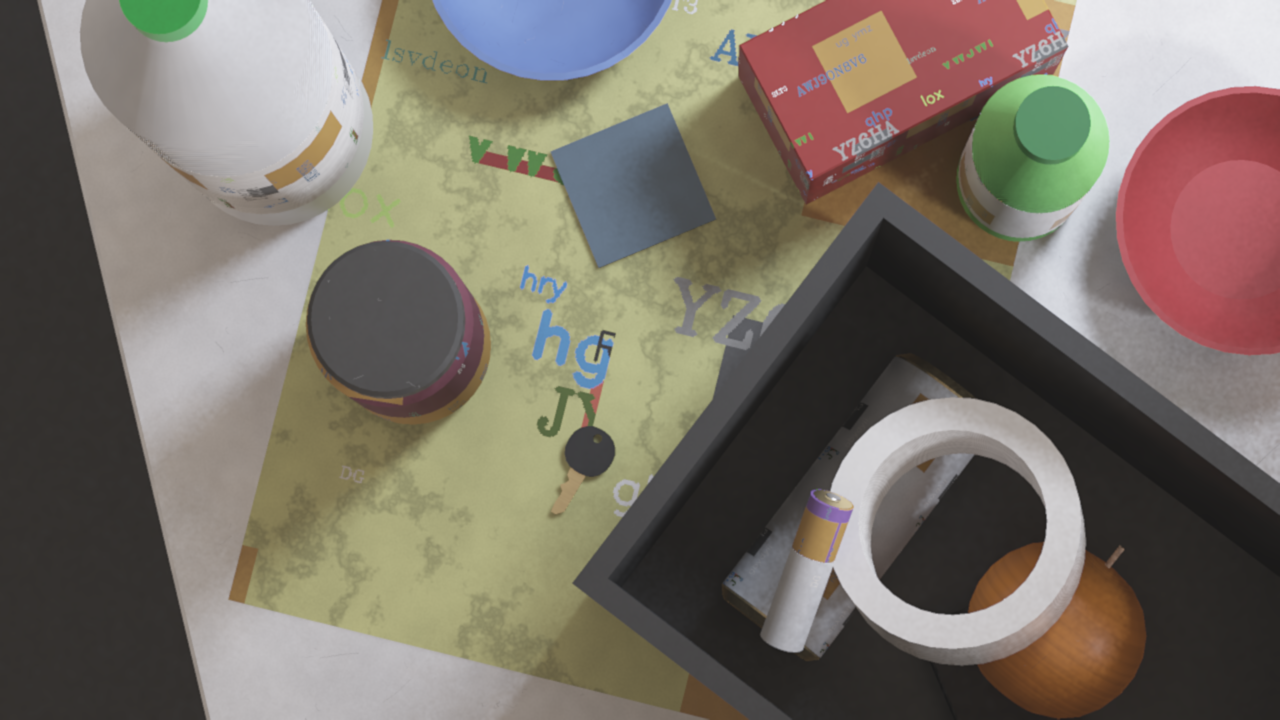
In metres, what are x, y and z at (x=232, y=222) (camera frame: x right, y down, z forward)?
(-0.183, -0.062, 1.518)

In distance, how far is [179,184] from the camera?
1520mm

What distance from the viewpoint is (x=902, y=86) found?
56.54 inches

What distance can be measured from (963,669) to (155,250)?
1.331 ft

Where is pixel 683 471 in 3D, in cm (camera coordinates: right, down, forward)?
(1.7, 4.4, 133.2)

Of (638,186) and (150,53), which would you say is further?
(638,186)

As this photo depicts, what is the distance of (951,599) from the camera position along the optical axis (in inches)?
58.72

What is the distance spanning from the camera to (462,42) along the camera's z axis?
1.491 metres

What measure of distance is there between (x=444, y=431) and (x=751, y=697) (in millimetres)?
246

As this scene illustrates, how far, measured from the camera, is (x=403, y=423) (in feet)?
4.919

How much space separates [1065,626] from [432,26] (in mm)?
396

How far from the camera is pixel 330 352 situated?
1.381 m

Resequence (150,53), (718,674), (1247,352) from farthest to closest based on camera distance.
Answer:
1. (1247,352)
2. (718,674)
3. (150,53)

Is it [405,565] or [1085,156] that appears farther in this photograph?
[405,565]

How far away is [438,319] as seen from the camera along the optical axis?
1381 mm

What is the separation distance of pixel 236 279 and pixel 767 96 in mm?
259

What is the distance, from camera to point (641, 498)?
4.370ft
